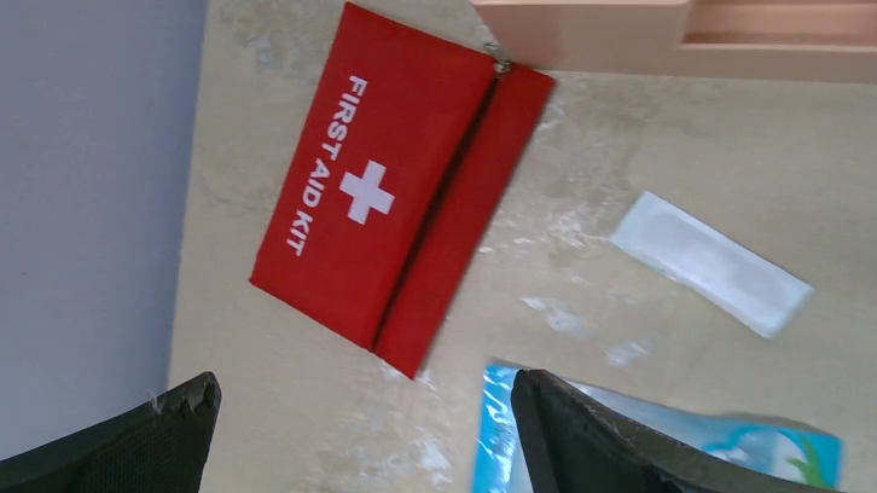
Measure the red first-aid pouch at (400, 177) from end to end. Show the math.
Real size: about 17.9 cm
Endpoints: (343, 335), (450, 42)
Size in the image = sqrt((450 - 343)^2 + (335 - 42)^2) = 312 px
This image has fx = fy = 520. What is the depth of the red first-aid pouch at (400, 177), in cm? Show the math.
Distance = focal length * real size / size in the image = 520 * 17.9 / 312 = 29.8 cm
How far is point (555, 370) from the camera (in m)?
0.295
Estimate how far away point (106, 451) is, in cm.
9.2
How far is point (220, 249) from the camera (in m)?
0.383
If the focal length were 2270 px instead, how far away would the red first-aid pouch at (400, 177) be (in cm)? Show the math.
Distance = focal length * real size / size in the image = 2270 * 17.9 / 312 = 130.2 cm
